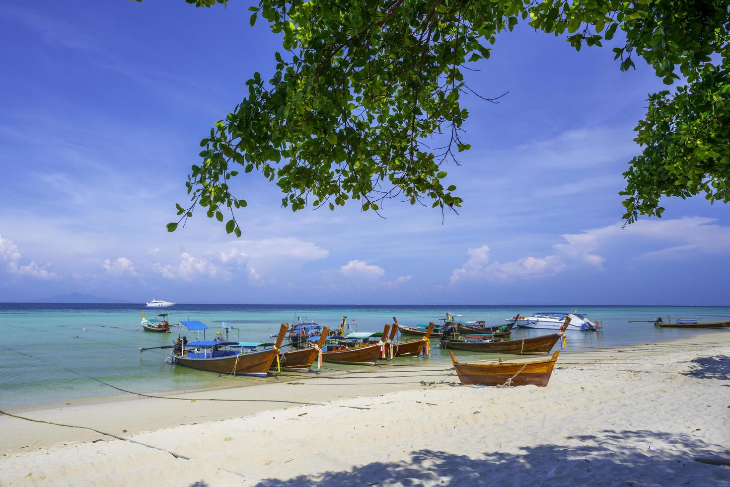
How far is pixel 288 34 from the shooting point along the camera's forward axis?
12.3 feet

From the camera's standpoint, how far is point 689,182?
5422 millimetres

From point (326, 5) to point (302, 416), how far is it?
883cm

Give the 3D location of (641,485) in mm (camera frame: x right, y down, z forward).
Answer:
(2930, 2562, 4461)

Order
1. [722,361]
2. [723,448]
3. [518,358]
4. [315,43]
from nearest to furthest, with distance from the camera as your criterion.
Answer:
[315,43]
[723,448]
[722,361]
[518,358]

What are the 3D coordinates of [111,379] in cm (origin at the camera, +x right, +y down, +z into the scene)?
(-1153, 618, 1917)

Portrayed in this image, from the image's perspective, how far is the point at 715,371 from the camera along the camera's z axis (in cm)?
1292

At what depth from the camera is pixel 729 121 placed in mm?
4602

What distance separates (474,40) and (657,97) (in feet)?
13.1

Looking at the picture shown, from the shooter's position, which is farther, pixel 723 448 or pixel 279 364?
pixel 279 364

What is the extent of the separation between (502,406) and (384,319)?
221 ft

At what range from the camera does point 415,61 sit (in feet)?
12.9

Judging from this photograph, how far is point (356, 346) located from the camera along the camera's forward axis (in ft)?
79.1

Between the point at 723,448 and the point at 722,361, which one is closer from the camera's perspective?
the point at 723,448

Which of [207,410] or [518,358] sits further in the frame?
[518,358]

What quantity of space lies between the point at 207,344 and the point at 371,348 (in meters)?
8.57

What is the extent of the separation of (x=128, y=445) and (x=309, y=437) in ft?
11.7

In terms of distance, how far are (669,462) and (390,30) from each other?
236 inches

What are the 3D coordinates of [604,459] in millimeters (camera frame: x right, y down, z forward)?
(3089, 2788, 5434)

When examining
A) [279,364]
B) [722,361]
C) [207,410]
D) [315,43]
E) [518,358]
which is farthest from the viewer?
[518,358]

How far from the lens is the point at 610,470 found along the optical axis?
502cm

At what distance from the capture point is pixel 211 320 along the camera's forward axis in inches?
2931

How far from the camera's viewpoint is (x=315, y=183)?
13.9 ft
